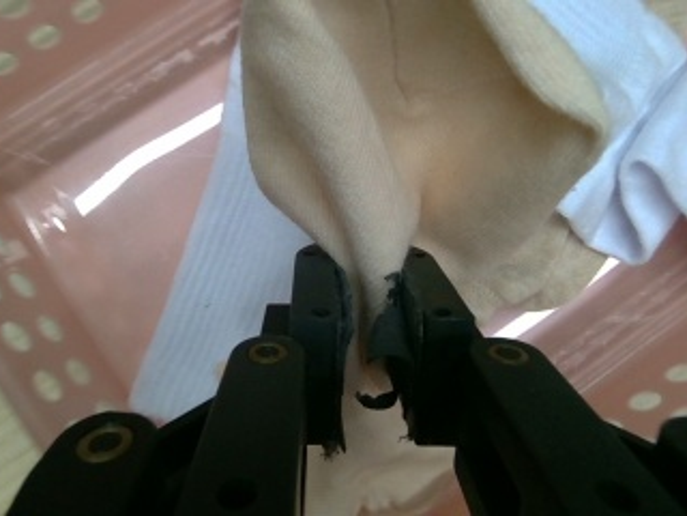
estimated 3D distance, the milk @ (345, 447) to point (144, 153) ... Not found
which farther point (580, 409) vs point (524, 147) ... Point (524, 147)
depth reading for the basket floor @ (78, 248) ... 15 cm
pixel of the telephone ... Not visible
